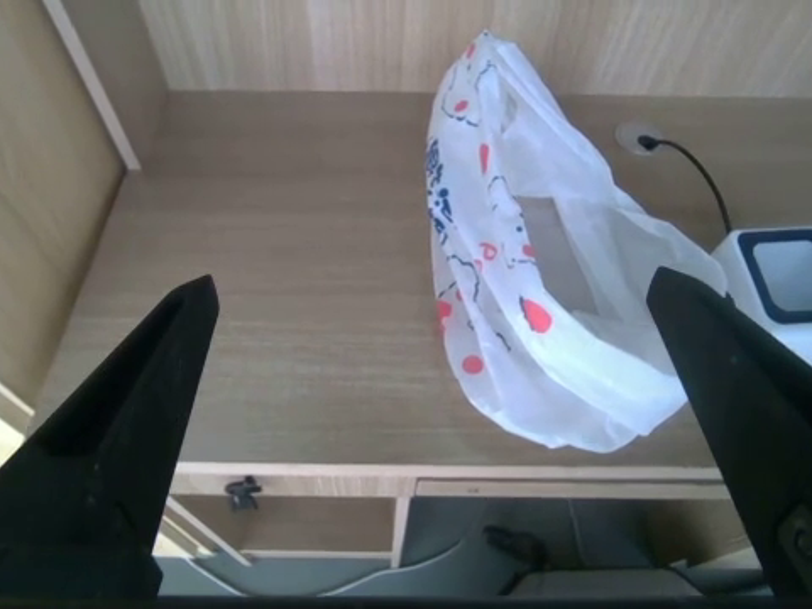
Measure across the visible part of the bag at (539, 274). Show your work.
Physical size: about 26.2 cm
Edge pixels: (426, 152), (670, 415)
Size in the image = sqrt((670 - 426)^2 + (415 - 152)^2) = 359 px
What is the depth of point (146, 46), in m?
0.565
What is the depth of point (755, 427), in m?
0.091
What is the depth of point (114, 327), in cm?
45.5
